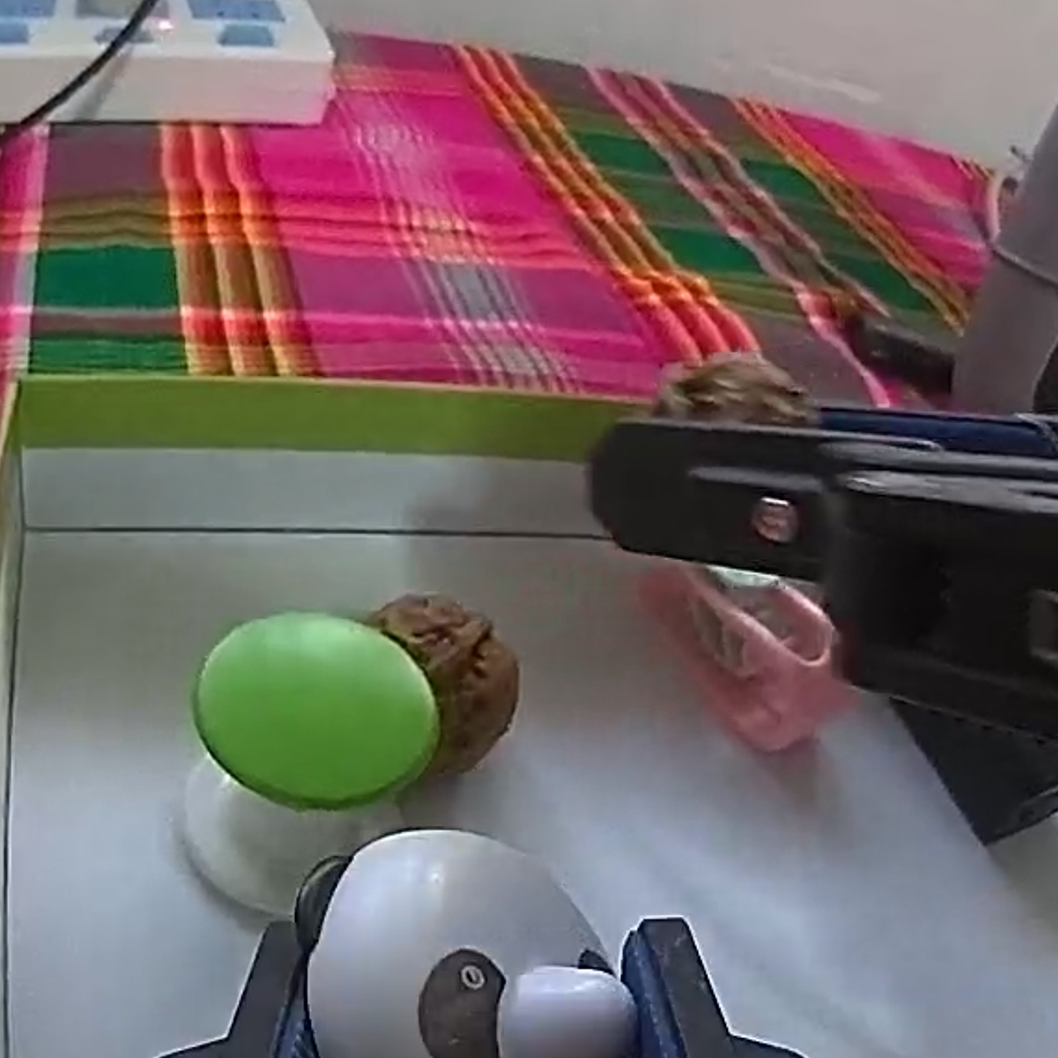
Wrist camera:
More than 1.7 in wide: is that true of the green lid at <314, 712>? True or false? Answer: false
